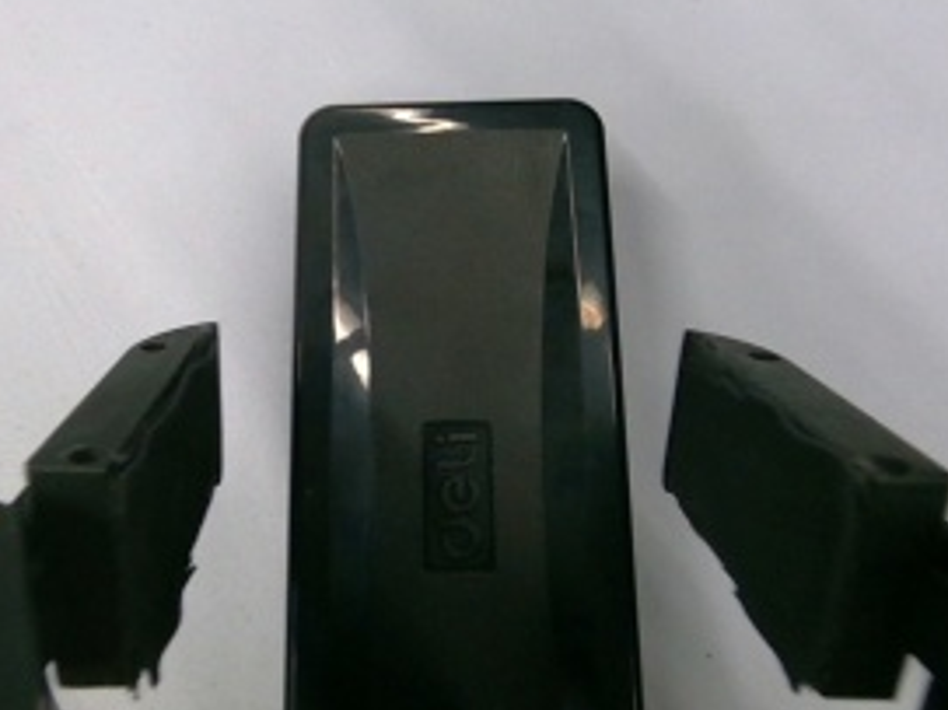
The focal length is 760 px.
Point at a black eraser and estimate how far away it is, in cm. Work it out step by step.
Pixel: (453, 428)
Endpoints: (295, 421), (620, 421)
Span in the image = 620 - 295 = 325 px
Physical span ≈ 4.8 cm
Distance = focal length × physical span / span in the image = 760 × 4.8 / 325 = 11.2 cm
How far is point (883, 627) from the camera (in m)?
0.07
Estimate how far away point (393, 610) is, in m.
0.11
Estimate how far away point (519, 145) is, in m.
0.12
